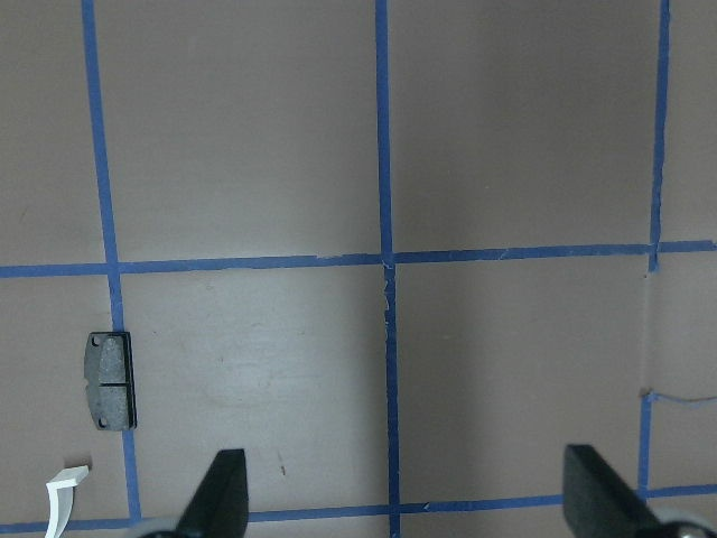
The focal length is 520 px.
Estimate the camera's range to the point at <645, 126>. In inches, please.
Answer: Around 18.0 in
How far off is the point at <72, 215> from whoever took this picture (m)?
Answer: Around 0.445 m
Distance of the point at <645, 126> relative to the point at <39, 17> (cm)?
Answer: Around 52.2 cm
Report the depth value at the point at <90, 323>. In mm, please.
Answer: Around 458 mm
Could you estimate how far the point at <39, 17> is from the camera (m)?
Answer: Around 0.423 m
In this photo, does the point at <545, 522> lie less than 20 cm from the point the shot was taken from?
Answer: Nope
